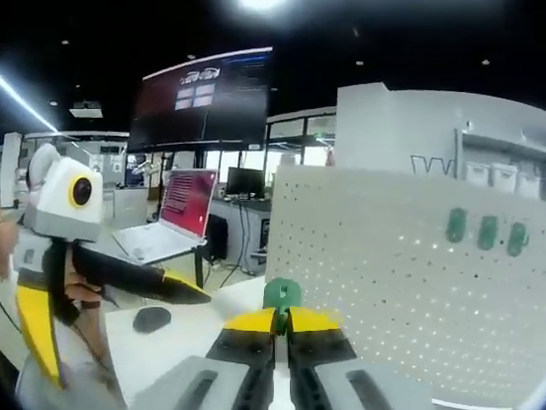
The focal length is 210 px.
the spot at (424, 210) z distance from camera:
22.7 centimeters
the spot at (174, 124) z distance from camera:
63.0 centimeters
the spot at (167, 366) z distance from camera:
26.2 centimeters
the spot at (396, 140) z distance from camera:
227.4 centimeters
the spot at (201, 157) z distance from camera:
77.0 centimeters
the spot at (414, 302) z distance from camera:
22.8 centimeters
